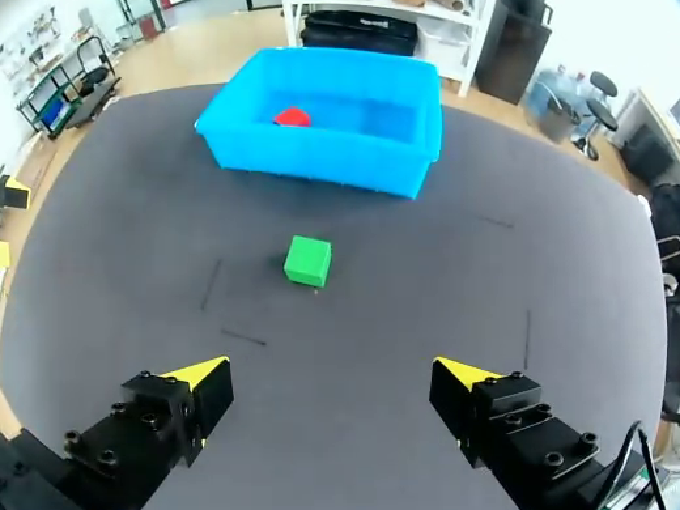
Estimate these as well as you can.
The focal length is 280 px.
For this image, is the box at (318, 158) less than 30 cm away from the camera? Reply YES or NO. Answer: YES.
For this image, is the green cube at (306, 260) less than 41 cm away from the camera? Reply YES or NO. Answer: YES.
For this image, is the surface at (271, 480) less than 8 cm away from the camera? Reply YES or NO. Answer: NO.
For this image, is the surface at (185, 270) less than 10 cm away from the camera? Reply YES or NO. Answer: NO.
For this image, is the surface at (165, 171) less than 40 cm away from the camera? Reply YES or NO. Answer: YES.
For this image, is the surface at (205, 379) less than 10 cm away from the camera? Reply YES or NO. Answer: YES.
